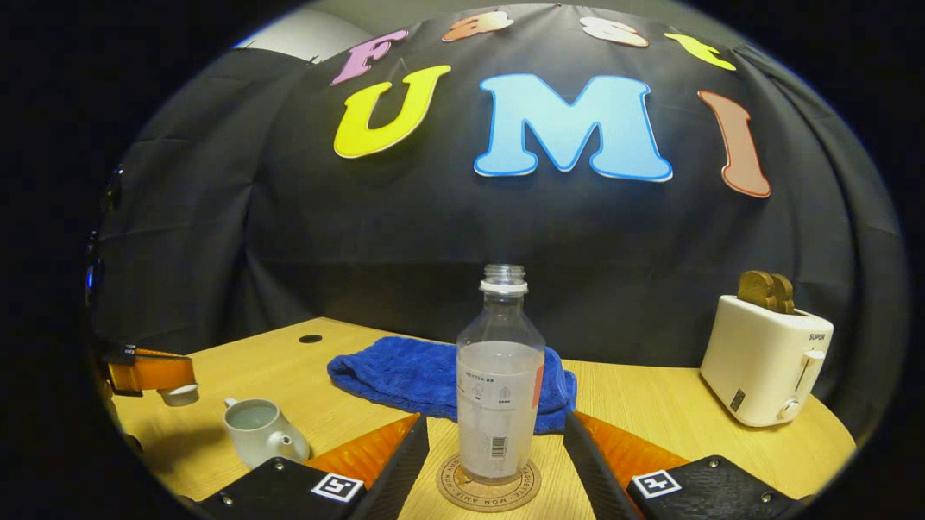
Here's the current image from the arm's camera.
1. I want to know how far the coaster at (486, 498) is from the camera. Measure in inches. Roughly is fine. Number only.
7
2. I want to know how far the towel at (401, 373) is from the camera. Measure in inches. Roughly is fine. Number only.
14
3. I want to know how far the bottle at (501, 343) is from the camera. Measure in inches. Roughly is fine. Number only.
7
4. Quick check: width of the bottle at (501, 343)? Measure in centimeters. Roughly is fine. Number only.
6
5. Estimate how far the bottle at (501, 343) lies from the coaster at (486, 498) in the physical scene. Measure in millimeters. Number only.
160
